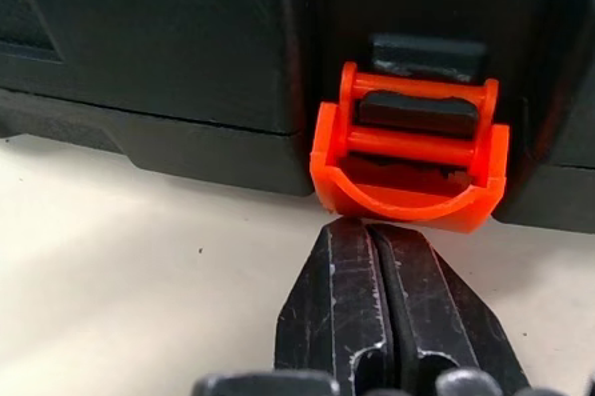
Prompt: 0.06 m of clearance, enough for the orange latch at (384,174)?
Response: Yes

